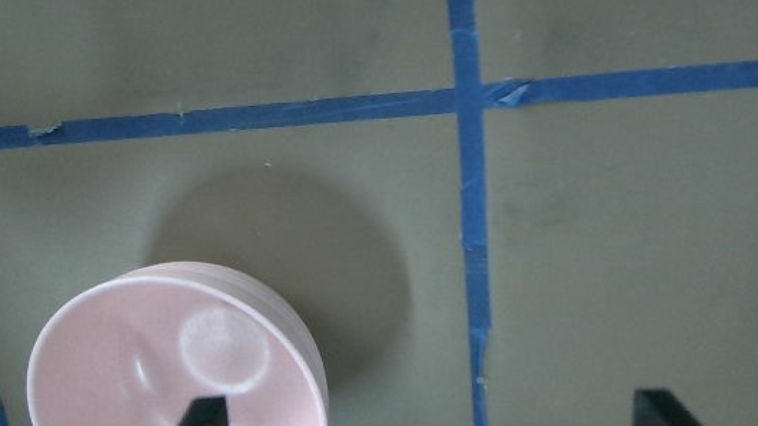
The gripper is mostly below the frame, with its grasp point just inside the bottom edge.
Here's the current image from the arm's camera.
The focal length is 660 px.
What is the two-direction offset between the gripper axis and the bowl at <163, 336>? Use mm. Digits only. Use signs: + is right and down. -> (-107, 29)
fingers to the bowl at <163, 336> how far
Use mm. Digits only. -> 170
